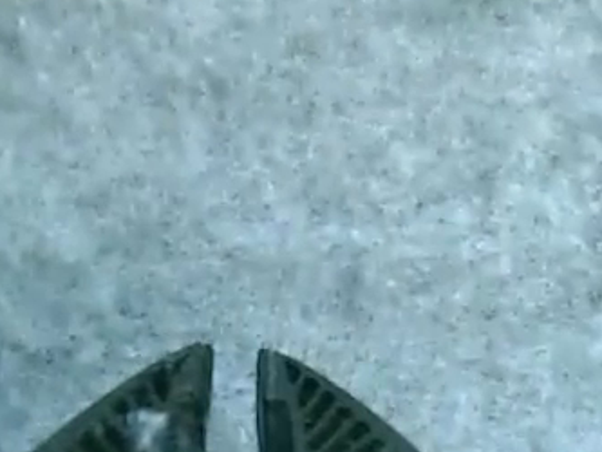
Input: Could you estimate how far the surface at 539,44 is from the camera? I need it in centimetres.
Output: 15 cm
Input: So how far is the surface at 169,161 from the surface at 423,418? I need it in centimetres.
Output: 6 cm
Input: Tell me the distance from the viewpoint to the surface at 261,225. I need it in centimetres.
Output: 14 cm
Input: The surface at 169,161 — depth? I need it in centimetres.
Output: 14 cm
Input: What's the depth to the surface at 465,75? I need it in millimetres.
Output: 145 mm
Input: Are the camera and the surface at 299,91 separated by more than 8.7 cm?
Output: yes
